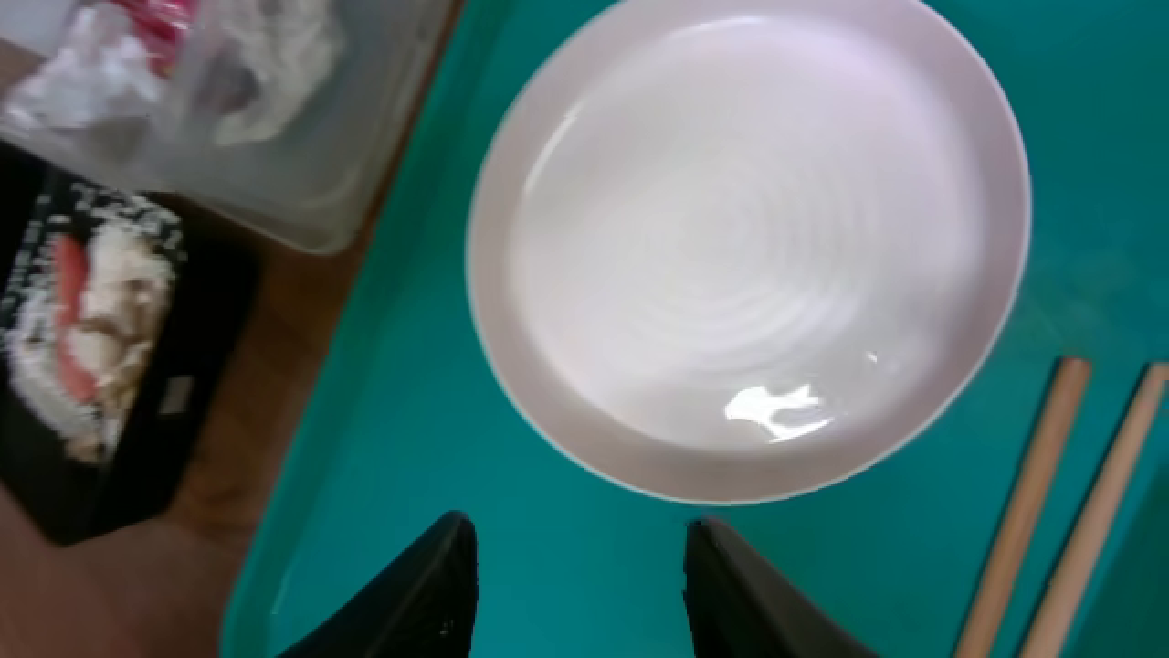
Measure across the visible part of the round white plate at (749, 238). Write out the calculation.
True size ≈ 18.5 cm
Edge pixels: (466, 252), (1027, 252)
Apparent size = 1027 − 466 = 561 px
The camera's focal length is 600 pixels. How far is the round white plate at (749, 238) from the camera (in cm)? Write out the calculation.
Distance = focal length × true size ÷ apparent size = 600 × 18.5 ÷ 561 = 19.8 cm
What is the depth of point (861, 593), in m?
0.19
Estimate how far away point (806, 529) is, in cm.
19.5
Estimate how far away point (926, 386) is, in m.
0.17
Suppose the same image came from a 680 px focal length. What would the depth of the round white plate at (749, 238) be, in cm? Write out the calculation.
Distance = focal length × true size ÷ apparent size = 680 × 18.5 ÷ 561 = 22.4 cm
